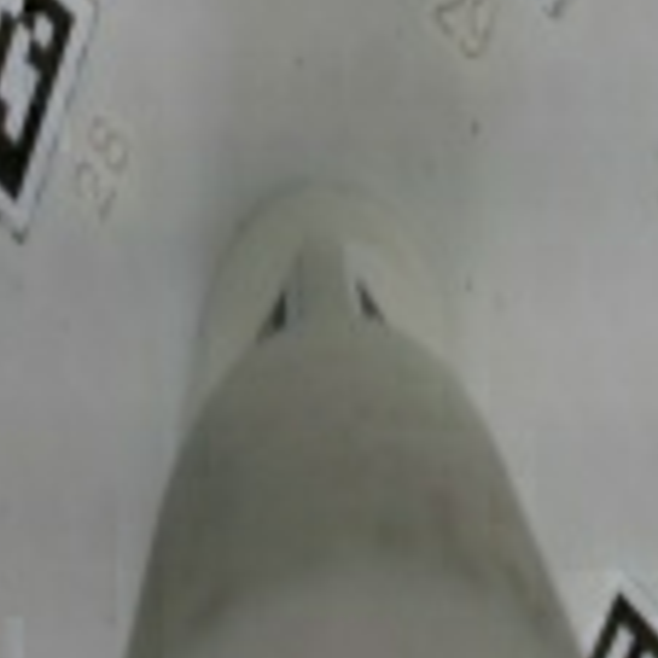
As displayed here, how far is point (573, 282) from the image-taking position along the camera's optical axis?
0.485 ft

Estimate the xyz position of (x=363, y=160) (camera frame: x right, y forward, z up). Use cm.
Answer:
(0.6, 14.4, 1.5)

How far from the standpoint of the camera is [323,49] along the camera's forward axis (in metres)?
0.141

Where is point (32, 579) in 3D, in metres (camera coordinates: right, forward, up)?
(-0.050, 0.154, -0.023)

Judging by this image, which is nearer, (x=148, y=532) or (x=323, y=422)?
(x=323, y=422)

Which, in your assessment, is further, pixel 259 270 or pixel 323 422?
pixel 259 270

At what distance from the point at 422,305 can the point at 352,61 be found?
24mm

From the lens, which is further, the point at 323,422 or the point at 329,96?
the point at 329,96

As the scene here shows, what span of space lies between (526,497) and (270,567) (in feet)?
0.320

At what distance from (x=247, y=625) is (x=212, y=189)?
0.288 ft

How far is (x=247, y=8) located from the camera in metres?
0.140

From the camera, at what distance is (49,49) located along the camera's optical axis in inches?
5.53

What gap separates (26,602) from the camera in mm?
155

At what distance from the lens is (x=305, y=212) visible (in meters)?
0.143

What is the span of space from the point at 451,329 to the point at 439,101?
0.021 metres

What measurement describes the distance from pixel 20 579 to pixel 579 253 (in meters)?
0.096

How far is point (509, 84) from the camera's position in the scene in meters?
0.142

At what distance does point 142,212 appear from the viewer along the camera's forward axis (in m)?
0.145

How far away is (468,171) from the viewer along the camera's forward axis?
144 millimetres

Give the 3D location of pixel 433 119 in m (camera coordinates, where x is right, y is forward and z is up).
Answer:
(0.016, 0.143, 0.018)

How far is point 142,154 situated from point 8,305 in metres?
0.026
